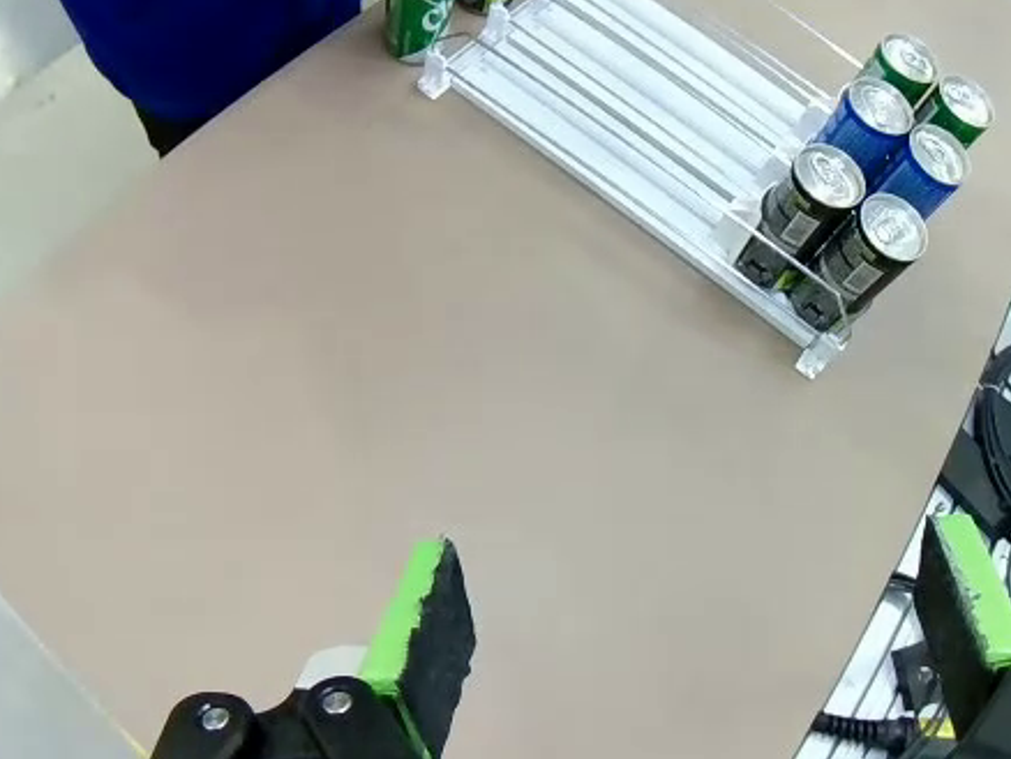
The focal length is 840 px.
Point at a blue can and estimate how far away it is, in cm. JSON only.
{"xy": [869, 123], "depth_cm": 55.8}
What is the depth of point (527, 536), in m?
0.499
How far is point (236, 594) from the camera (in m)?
0.431
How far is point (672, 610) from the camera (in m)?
0.503
